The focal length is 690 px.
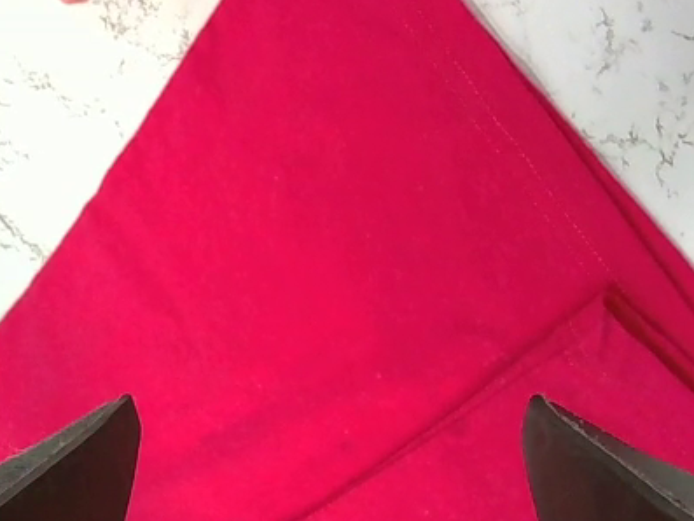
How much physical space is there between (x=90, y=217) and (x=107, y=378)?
0.306ft

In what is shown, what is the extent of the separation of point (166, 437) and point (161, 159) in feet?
0.494

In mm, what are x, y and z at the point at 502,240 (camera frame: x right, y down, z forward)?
(57, -7, 254)

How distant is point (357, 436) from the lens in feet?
0.989

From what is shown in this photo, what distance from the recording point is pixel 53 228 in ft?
1.320

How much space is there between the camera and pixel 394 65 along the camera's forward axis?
10.58 inches

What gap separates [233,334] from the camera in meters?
0.333

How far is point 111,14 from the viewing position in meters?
0.350

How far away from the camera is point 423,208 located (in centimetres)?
26.9

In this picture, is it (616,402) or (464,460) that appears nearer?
(616,402)

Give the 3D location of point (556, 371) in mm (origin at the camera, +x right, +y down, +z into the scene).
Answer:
(77, 41, 248)

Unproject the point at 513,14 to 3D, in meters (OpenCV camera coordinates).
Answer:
(0.057, -0.083, 0.242)

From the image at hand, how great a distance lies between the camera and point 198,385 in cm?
35.1

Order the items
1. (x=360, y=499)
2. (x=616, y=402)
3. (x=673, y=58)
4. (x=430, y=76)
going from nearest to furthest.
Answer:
(x=673, y=58)
(x=616, y=402)
(x=430, y=76)
(x=360, y=499)

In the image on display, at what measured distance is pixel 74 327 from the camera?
0.404m

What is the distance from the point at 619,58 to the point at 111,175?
0.256 meters

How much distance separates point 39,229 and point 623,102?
33.2 cm

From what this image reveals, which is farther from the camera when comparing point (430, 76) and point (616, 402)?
point (430, 76)

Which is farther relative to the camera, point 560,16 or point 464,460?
point 464,460

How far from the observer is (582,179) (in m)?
0.235

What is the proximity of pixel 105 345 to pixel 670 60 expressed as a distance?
31.4 centimetres

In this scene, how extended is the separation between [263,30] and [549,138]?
134 mm

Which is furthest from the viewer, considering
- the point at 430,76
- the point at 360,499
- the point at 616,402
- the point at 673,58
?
the point at 360,499
